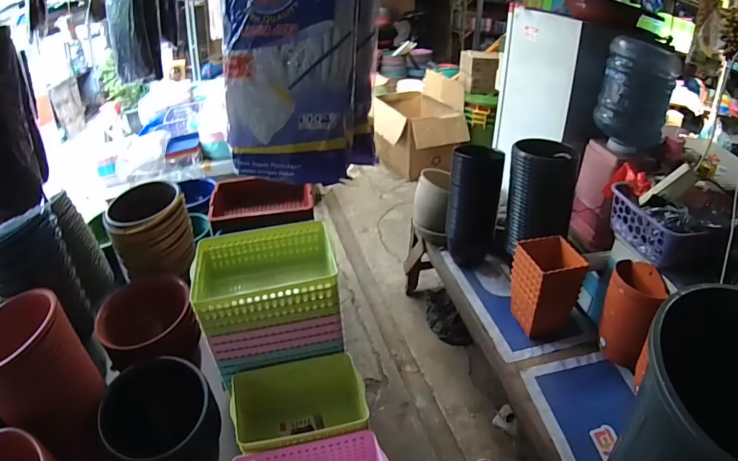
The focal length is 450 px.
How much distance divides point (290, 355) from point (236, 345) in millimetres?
117

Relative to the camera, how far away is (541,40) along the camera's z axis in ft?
5.17

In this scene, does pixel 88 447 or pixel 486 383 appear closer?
pixel 88 447

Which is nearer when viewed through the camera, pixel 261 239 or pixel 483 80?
pixel 261 239

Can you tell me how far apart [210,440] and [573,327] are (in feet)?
3.99

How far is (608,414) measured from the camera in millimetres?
1110

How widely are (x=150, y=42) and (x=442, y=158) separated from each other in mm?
2556

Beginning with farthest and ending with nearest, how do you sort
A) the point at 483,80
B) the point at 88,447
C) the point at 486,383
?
the point at 483,80
the point at 486,383
the point at 88,447

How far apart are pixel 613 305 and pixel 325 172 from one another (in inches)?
39.83

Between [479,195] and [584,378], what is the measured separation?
76.6 cm

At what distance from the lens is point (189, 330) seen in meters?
1.18

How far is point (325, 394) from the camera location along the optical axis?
0.88m

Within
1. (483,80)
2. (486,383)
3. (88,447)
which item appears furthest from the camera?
(483,80)

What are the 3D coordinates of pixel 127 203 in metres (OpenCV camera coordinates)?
(-0.756, -0.115, 1.248)

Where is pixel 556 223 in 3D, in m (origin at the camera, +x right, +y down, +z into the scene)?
(0.631, -0.041, 1.418)

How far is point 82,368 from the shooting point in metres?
0.89

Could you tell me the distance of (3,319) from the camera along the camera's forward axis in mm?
788

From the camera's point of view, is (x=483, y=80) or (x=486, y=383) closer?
(x=486, y=383)

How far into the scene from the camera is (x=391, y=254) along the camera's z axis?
2662 millimetres

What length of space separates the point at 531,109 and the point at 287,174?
1.52 metres

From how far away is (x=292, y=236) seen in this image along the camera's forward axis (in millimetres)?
971

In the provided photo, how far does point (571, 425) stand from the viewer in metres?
1.11

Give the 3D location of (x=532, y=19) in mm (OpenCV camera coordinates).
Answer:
(644, -907, 1613)
